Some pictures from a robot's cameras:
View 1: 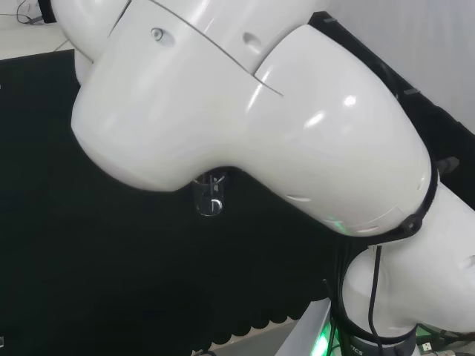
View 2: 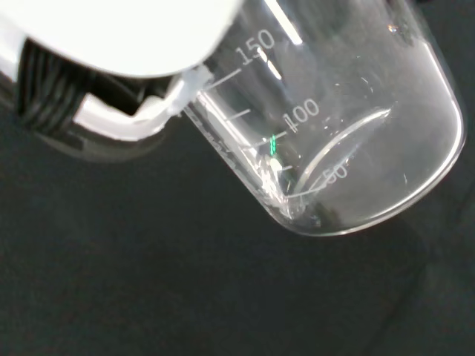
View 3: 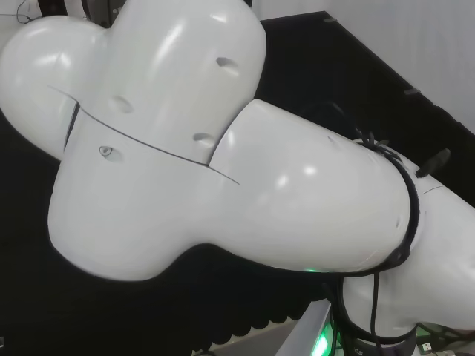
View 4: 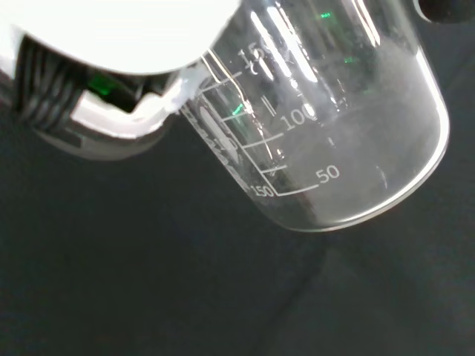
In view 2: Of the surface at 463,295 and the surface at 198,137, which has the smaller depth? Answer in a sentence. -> Comparing how far the surface at 463,295 and the surface at 198,137 are from the camera, the nearer is the surface at 198,137.
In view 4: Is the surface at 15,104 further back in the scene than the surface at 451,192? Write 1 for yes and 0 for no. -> 0
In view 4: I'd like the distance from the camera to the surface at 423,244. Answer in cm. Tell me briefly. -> The surface at 423,244 sits 39.0 centimeters from the camera.
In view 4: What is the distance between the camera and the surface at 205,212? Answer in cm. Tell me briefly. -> The depth of the surface at 205,212 is 27.8 centimeters.
